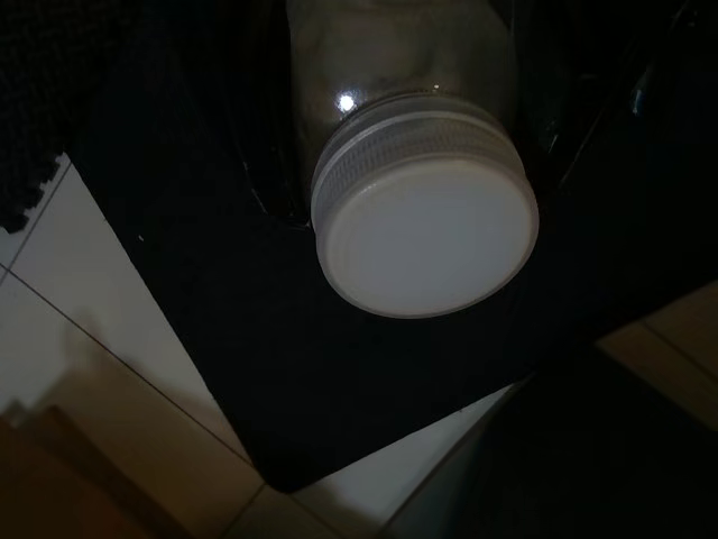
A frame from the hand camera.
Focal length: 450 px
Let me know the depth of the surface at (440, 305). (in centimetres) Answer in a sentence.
The distance from the camera to the surface at (440, 305) is 7.9 centimetres.
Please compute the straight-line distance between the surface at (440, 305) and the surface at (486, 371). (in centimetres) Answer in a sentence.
Measured point to point, the surface at (440, 305) and the surface at (486, 371) are 57.1 centimetres apart.
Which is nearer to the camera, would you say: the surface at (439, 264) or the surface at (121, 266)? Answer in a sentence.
In this photo, of the surface at (439, 264) and the surface at (121, 266), the one closer to the camera is the surface at (439, 264).
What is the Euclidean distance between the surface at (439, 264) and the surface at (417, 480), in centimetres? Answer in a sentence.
distance from the surface at (439, 264) to the surface at (417, 480) is roughly 65.2 centimetres
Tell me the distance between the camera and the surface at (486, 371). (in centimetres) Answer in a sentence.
From where the picture was taken, the surface at (486, 371) is about 61.3 centimetres away.
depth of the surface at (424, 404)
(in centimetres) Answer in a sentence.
In camera coordinates, the surface at (424, 404) has a depth of 62.5 centimetres.
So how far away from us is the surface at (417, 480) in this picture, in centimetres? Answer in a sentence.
The z-distance from the camera to the surface at (417, 480) is 64.8 centimetres.
